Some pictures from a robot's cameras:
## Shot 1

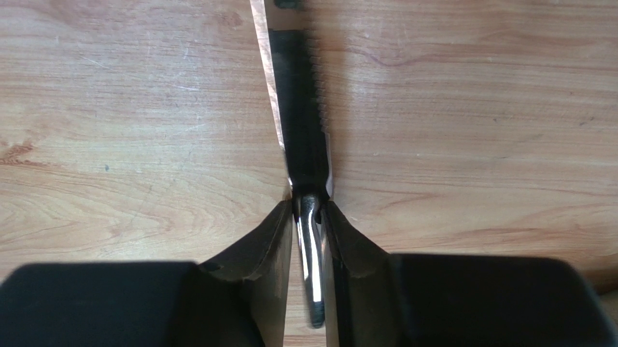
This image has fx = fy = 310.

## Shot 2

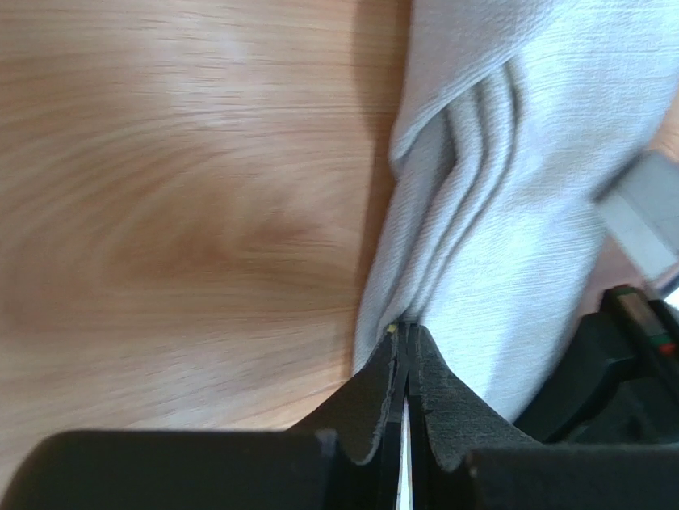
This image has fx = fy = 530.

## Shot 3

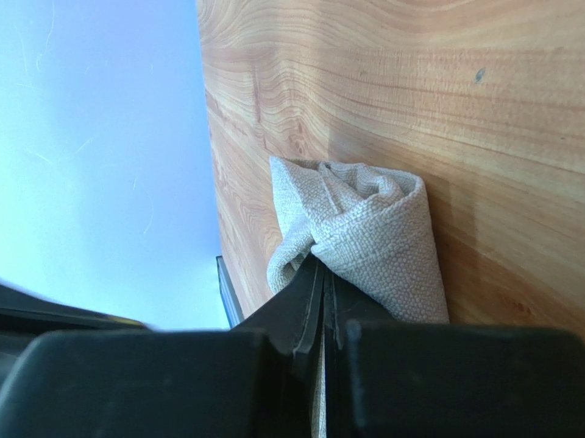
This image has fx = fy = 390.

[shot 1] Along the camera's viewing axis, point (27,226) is 15.4 centimeters out.
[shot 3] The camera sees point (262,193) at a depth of 30.5 centimeters.
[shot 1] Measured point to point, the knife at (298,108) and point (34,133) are 11.1 centimeters apart.
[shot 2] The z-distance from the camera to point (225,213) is 11.4 centimeters.
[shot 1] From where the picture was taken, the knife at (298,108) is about 12.3 centimeters away.
